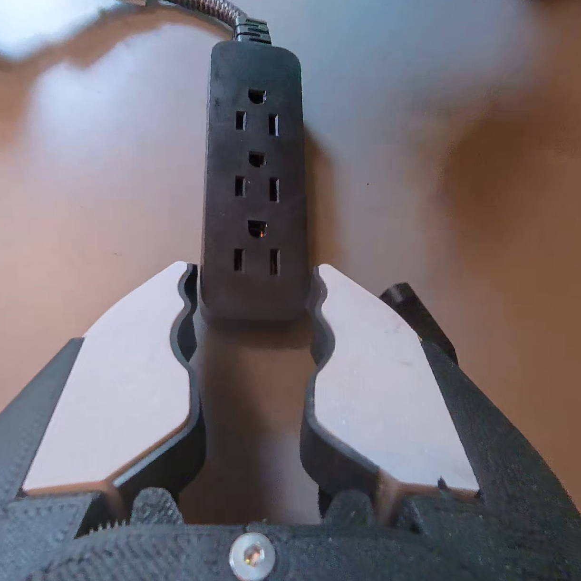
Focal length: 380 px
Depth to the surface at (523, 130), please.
212 millimetres

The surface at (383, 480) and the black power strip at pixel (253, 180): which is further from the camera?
The black power strip at pixel (253, 180)

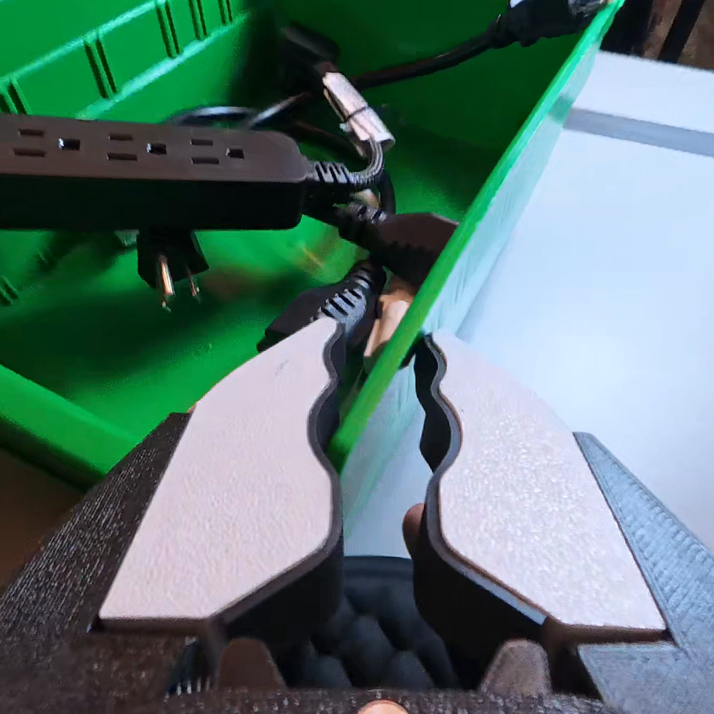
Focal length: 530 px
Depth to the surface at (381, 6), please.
301 millimetres

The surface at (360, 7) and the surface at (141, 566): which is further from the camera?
The surface at (360, 7)

